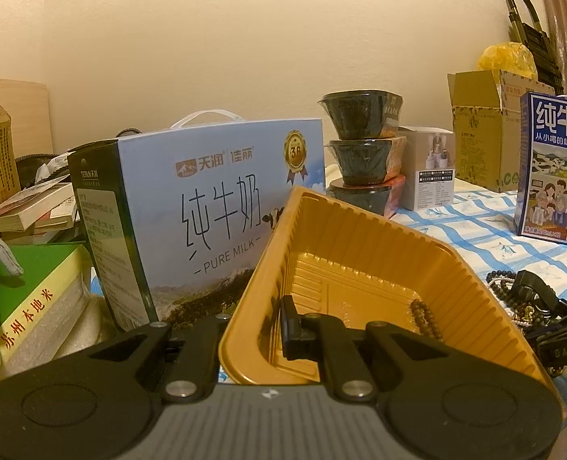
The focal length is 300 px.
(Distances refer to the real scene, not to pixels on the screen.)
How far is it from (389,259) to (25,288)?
363mm

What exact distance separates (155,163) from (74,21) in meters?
1.27

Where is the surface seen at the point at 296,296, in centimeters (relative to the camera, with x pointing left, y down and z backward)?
(-1.1, 5.8, -25.7)

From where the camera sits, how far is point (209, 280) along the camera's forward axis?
0.782 ft

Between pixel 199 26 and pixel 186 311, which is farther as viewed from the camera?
pixel 199 26

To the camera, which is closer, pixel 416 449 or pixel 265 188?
pixel 416 449

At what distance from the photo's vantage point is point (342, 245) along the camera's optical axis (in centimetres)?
32.7

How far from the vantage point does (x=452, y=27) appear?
3.352 feet

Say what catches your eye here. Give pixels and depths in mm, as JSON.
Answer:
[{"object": "glossy gold plastic tray", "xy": [379, 232], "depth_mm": 322}]

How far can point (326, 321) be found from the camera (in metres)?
0.11

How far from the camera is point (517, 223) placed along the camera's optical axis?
1.551 ft

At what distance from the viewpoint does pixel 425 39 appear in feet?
3.42

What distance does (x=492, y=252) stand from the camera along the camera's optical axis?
0.40 metres

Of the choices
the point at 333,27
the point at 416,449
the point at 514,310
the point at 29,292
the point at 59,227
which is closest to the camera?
the point at 416,449

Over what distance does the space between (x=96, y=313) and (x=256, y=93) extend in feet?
3.30

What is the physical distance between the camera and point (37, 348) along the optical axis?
155 millimetres

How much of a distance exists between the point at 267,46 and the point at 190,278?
1065 millimetres

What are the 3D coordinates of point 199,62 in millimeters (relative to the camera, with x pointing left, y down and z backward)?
(307, -629, -966)
